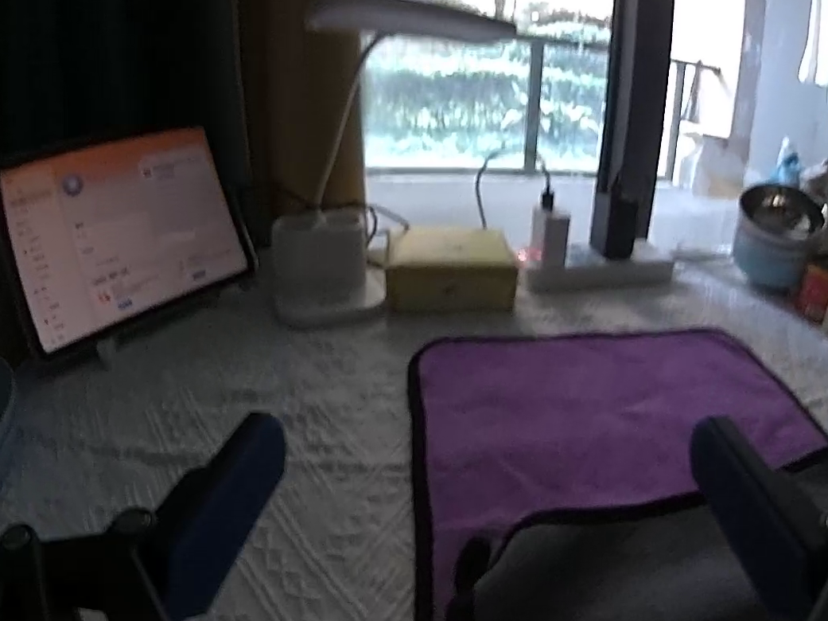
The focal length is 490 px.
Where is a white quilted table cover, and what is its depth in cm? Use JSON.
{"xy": [295, 532], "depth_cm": 21.3}
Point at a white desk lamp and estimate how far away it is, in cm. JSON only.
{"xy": [327, 270], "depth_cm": 43.5}
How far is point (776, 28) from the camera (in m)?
1.83
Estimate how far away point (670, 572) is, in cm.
19.2
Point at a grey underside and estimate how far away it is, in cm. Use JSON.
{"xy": [614, 595], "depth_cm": 18.0}
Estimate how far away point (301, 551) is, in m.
0.20
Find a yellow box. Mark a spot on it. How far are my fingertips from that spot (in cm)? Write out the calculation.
Where the fingertips would meet: pixel (480, 410), depth ≈ 13.1 cm
Yellow box: pixel (450, 270), depth ≈ 42.8 cm
Forward = object depth − fingertip depth = 42.8 − 13.1 = 29.7 cm
Right of the fingertips ≈ -2.6 cm
Down from the fingertips ≈ -4.6 cm
Straight-line distance = √(forward² + right² + down²) = √(29.7² + (-2.6)² + (-4.6)²) = 30.2 cm
